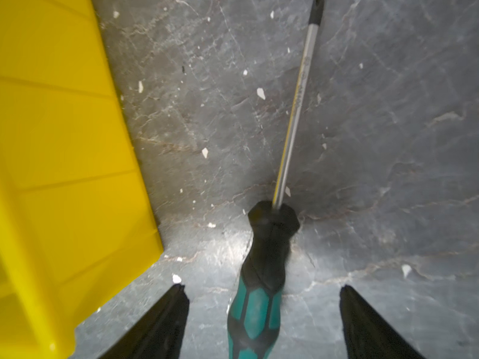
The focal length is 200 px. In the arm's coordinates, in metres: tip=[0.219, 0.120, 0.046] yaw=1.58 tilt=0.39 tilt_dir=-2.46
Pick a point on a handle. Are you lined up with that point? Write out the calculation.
Handle: pixel (257, 310)
Going straight down, the gripper lands at: (276, 273)
Gap right in the image ≈ -0.009 m
Gap up in the image ≈ -0.019 m
Image right, in the arm's axes = (cos(yaw), sin(yaw)) = (cos(1.58), sin(1.58)) = (-0.009, 1.000)
Image up, in the arm's axes = (-sin(yaw), cos(yaw)) = (-1.000, -0.009)
Move = gap right * image right + gap up * image up = -0.009 * (-0.009, 1.000) + (-0.019) * (-1.000, -0.009) = (0.019, -0.009) m
Target = tip + move = (0.219, 0.120) + (0.019, -0.009) = (0.238, 0.111) m
Length of the move = sqrt(0.019^2 + (-0.009)^2) = 0.021 m
Lined up (within 0.02 m)? 0.021 >= 0.02, so no
